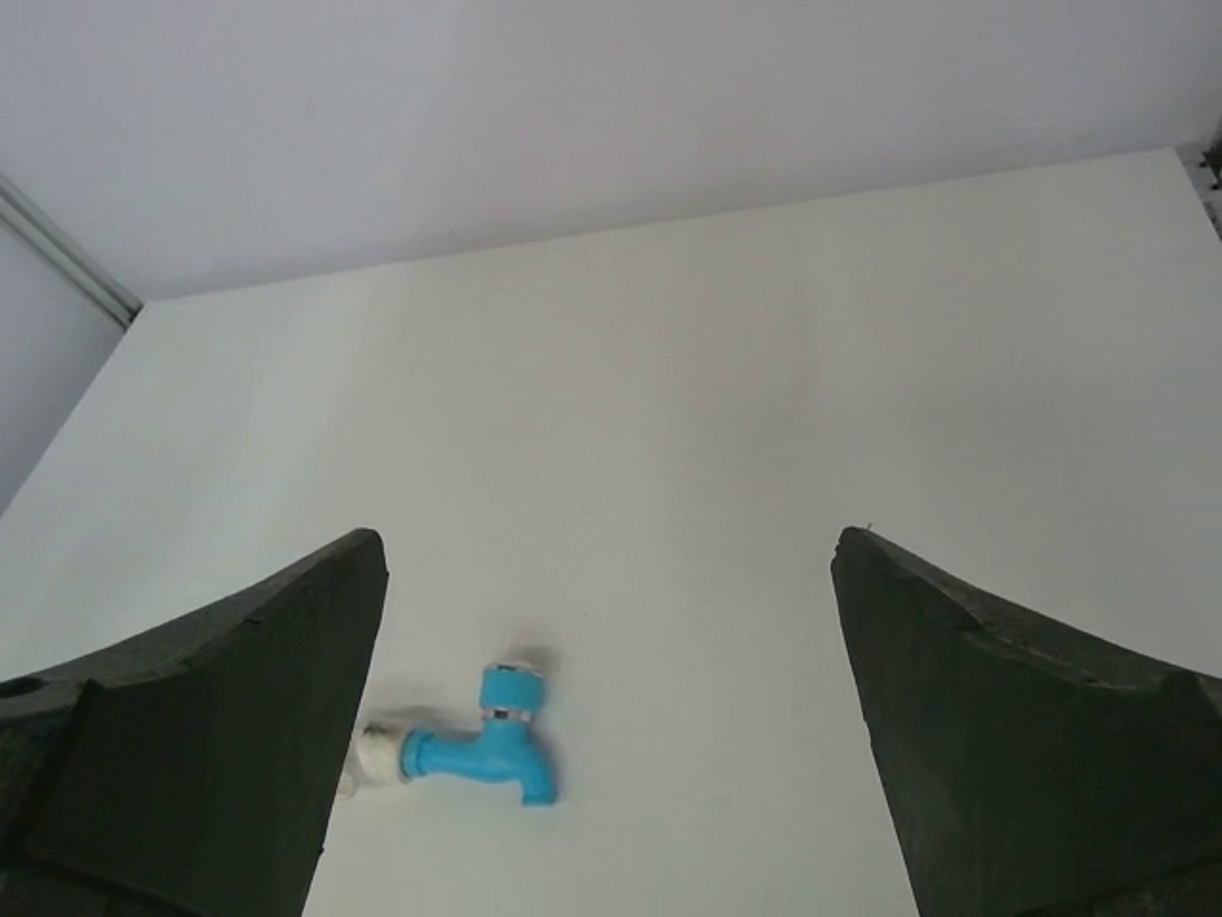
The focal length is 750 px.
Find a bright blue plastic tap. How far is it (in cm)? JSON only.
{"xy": [503, 755], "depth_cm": 43.9}
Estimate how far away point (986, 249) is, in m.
0.585
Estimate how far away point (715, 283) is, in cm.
64.9
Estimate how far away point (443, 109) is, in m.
0.666
